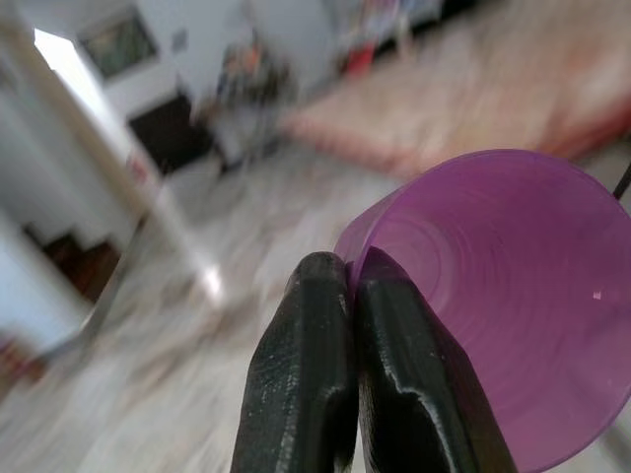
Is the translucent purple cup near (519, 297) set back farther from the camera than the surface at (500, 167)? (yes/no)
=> Yes.
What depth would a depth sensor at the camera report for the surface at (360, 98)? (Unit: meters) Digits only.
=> 0.892
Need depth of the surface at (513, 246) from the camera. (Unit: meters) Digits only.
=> 0.126
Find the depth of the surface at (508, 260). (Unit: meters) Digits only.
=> 0.129
